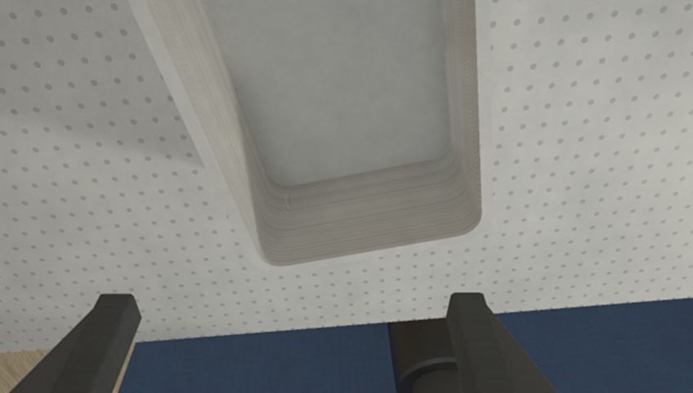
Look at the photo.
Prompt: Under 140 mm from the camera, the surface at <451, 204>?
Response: no

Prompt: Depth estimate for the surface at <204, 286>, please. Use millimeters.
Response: 395 mm

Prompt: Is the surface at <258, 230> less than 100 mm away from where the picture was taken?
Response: no

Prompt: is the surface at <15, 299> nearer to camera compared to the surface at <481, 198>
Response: no

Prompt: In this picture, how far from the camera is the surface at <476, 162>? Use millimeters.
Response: 241 mm

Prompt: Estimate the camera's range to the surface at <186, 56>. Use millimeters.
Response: 215 mm

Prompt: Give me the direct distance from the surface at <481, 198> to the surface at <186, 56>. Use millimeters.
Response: 159 mm

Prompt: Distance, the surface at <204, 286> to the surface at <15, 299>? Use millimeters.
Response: 157 mm

